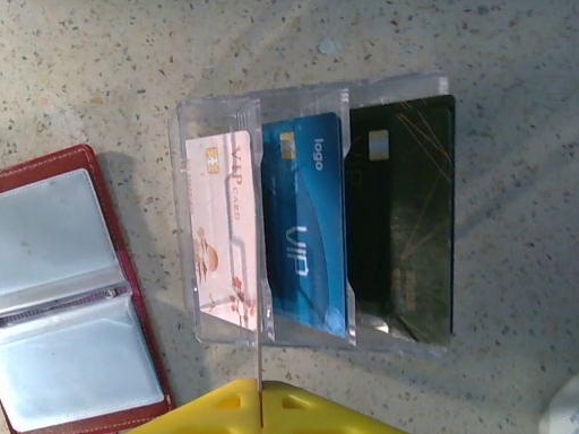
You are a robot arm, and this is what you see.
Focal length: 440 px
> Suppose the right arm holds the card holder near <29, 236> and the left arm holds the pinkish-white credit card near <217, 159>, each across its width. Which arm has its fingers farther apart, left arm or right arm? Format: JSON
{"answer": "right arm"}
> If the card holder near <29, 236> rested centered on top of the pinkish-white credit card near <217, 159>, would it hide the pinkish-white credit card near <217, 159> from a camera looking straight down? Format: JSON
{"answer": "yes"}
